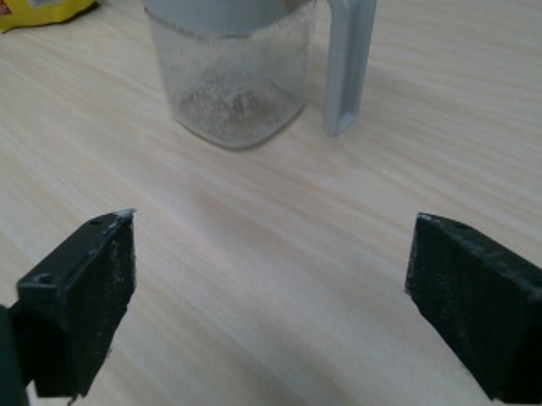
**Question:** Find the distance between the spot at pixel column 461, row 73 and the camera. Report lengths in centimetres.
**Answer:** 26cm

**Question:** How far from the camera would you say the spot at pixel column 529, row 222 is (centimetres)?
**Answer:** 18cm

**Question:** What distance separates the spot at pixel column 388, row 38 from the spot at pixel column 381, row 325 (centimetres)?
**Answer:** 22cm

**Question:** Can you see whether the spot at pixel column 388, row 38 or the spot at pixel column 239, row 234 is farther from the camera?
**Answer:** The spot at pixel column 388, row 38

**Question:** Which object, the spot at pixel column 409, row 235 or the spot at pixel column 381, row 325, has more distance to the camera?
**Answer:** The spot at pixel column 409, row 235

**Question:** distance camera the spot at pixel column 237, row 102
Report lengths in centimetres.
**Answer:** 19cm

